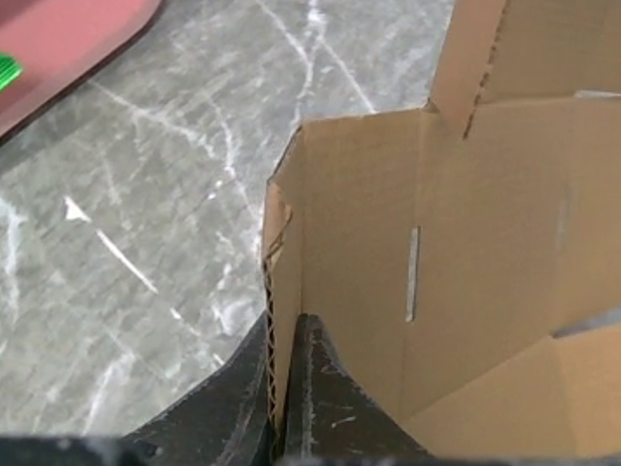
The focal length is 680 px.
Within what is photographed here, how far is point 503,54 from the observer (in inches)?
7.37

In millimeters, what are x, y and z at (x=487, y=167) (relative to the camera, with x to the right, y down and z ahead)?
(56, -20, 214)

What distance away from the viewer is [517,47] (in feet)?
0.621

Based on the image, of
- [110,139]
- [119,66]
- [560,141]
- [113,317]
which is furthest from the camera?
[119,66]

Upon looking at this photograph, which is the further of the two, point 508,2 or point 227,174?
point 227,174

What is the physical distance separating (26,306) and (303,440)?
377mm

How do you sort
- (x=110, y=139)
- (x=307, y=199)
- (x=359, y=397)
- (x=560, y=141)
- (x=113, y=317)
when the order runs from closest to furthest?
(x=359, y=397) → (x=307, y=199) → (x=560, y=141) → (x=113, y=317) → (x=110, y=139)

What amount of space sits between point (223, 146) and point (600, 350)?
0.274 metres

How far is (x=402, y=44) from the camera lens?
20.04 inches

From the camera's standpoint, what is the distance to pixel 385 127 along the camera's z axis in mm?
167

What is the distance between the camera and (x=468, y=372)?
0.827ft

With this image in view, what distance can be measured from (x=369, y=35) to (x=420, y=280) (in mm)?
353

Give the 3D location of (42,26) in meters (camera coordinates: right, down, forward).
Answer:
(-0.194, -0.149, 0.498)

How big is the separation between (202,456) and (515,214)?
0.188 meters

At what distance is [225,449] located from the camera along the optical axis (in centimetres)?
7.6

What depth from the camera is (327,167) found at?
0.153 metres

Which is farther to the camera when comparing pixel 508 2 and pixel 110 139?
pixel 110 139

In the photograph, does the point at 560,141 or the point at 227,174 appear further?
the point at 227,174

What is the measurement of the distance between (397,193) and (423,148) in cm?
1.5

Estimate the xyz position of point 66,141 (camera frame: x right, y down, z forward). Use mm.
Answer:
(-170, -64, 479)

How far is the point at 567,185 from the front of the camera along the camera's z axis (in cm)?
26.4

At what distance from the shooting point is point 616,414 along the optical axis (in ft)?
1.053

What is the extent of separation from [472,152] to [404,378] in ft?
0.241
